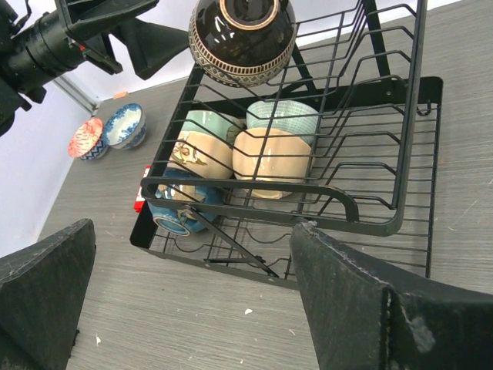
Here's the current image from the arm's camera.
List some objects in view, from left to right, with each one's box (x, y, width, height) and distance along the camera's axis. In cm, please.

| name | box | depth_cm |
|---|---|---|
| orange patterned bowl | [68, 117, 41, 43] | 80.6 |
| blue patterned bowl | [79, 140, 30, 20] | 80.3 |
| blue patterned bowl | [102, 103, 44, 47] | 79.9 |
| black dish rack | [130, 0, 313, 288] | 44.7 |
| blue patterned bowl | [148, 168, 75, 68] | 47.4 |
| beige bowl | [167, 131, 66, 49] | 49.0 |
| light green bowl | [181, 110, 64, 34] | 51.7 |
| dark brown bowl | [189, 0, 108, 87] | 30.6 |
| beige bowl | [233, 128, 78, 71] | 44.5 |
| light green bowl | [246, 100, 72, 46] | 45.4 |

